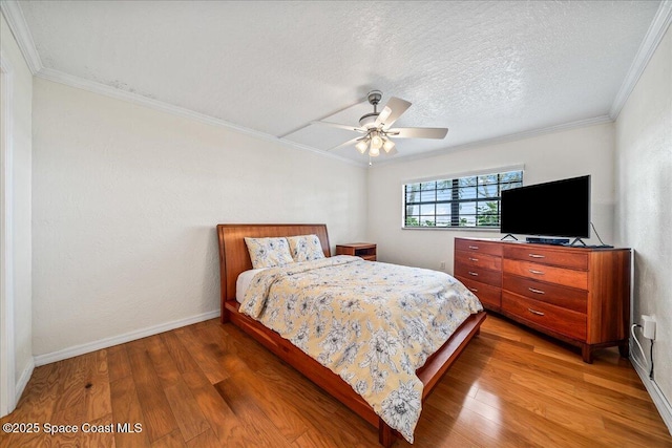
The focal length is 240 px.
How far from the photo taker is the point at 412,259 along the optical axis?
4461 millimetres

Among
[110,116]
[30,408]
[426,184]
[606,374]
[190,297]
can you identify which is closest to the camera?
[30,408]

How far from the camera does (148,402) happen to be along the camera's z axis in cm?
159

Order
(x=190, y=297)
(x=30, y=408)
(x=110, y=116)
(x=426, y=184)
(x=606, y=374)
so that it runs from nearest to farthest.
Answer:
(x=30, y=408), (x=606, y=374), (x=110, y=116), (x=190, y=297), (x=426, y=184)

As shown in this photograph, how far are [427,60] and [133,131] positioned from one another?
9.07ft

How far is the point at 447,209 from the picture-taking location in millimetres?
4203

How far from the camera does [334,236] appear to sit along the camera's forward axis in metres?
4.50

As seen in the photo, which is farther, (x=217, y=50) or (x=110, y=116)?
(x=110, y=116)

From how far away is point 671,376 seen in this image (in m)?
1.41

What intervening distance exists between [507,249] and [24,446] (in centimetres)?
392

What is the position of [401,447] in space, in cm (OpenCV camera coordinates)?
(34, 117, 128)

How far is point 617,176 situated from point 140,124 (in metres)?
4.96

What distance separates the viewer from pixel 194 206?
2811 millimetres

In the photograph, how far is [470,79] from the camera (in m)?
2.10

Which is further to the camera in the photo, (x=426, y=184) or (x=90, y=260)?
(x=426, y=184)

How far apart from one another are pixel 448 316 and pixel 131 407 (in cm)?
232

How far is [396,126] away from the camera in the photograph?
3076 millimetres

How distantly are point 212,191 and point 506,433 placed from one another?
3.31 m

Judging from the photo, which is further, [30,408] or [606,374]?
[606,374]

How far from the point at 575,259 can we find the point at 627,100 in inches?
61.8

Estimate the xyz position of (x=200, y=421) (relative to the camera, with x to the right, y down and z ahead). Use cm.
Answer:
(-80, 116, 144)

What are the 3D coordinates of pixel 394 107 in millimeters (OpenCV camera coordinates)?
(440, -880, 1844)

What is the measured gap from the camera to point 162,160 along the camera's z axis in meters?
2.58
